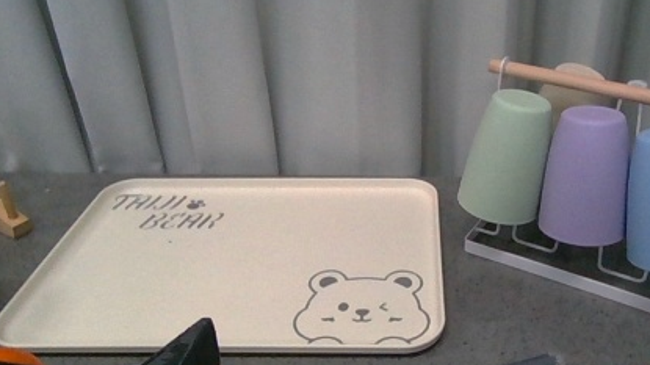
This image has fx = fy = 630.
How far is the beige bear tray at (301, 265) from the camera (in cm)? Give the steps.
Actual size ≈ 39.0 cm
Edge pixels: (39, 266), (440, 266)
Size in pixels = 440 − 39 = 401 px
Distance from the camera = focal length × actual size ÷ size in pixels = 630 × 39.0 ÷ 401 = 61.3 cm
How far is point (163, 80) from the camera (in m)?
0.726
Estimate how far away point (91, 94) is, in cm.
70.8
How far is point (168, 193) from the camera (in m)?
0.736
